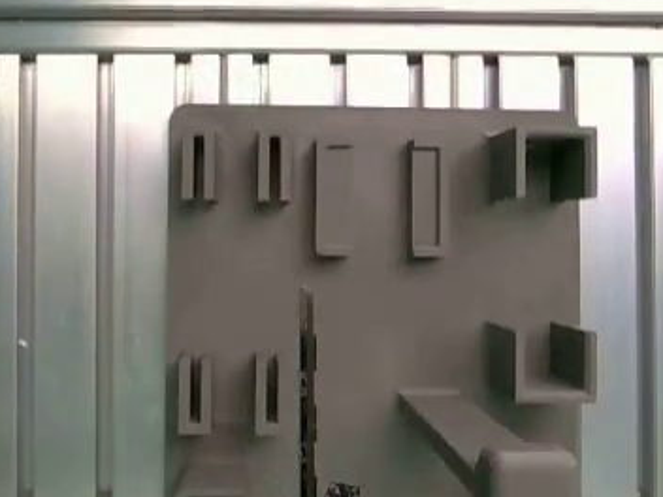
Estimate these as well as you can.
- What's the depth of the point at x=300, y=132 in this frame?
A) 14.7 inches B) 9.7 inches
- A
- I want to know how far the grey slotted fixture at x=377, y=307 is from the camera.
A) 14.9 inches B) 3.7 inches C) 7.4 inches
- A
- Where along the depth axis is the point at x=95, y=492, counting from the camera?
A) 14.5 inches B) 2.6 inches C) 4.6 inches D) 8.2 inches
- A
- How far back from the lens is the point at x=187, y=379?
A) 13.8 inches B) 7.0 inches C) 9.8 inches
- A
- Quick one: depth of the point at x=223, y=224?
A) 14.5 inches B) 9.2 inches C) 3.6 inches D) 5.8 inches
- A
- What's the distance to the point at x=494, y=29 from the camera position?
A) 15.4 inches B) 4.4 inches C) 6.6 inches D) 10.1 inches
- A
